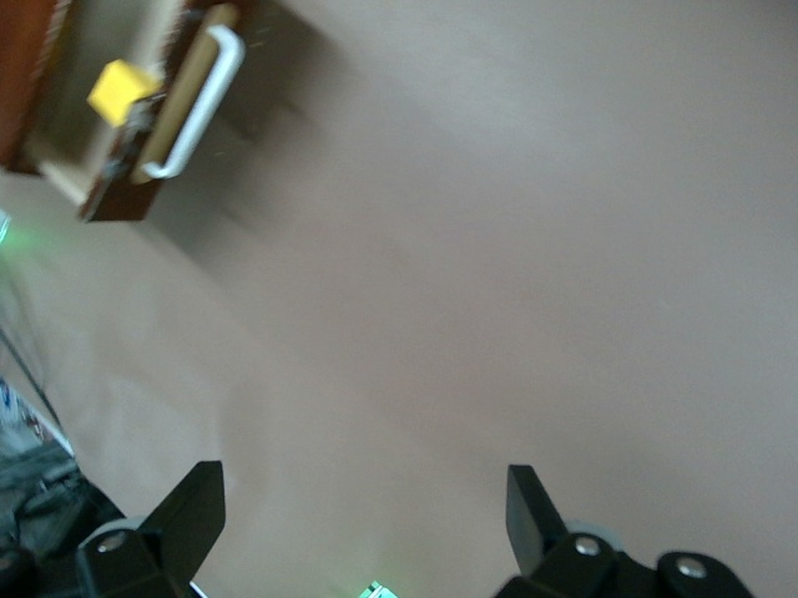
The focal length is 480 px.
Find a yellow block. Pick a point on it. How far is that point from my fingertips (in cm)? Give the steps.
Where the fingertips would meet: at (370, 476), depth ≈ 16.4 cm
Yellow block: at (122, 84), depth ≈ 48.8 cm
Ahead = object depth − fingertip depth = 48.8 − 16.4 = 32.4 cm
Right of the fingertips ≈ -27.5 cm
Down from the fingertips ≈ -28.2 cm
Distance = √(ahead² + right² + down²) = √(32.4² + (-27.5)² + (-28.2)²) = 51.0 cm
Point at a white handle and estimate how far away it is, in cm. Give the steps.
Pixel: (231, 44)
Edge pixels: (162, 178), (231, 30)
Apparent size = √((231 − 162)² + (178 − 30)²) = 163 px
True size ≈ 16.8 cm
Depth = focal length × true size ÷ apparent size = 480 × 16.8 ÷ 163 = 49.5 cm
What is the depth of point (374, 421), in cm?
64.3
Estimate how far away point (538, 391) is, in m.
0.570
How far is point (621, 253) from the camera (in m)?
0.522
